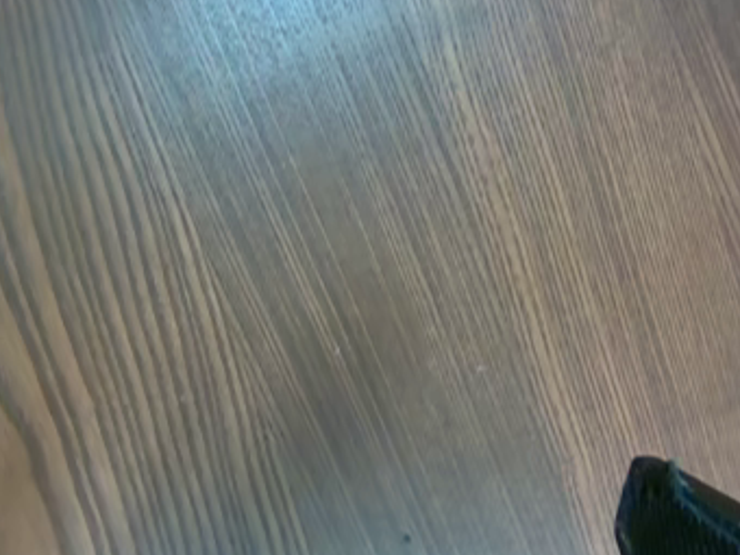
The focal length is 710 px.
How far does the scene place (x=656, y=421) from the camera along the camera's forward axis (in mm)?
343

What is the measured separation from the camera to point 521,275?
12.89 inches

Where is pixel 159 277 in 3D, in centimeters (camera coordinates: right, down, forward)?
(-9.6, 0.0, 31.4)

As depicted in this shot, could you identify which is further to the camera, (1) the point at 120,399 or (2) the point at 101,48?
(1) the point at 120,399

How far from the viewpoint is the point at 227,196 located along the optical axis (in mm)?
311

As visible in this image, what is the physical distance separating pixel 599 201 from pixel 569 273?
3.4 cm

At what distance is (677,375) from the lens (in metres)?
0.341

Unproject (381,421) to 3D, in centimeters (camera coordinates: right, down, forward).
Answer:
(0.4, 6.6, 33.2)

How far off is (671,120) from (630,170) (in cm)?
2.8

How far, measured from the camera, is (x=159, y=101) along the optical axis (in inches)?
11.89

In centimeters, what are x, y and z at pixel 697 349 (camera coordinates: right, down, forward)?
(14.6, 3.2, 34.0)

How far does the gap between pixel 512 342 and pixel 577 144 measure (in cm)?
9.3

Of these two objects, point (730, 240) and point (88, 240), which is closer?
point (88, 240)

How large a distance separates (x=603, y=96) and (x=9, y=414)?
1.006ft

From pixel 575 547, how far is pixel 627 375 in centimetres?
8.5

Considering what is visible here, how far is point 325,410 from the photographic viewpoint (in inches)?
12.95

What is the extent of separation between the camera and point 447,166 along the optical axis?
12.49 inches

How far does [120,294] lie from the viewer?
0.313 metres

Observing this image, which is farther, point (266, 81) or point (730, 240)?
point (730, 240)

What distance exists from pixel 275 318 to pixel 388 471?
0.291 ft

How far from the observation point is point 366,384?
329 mm
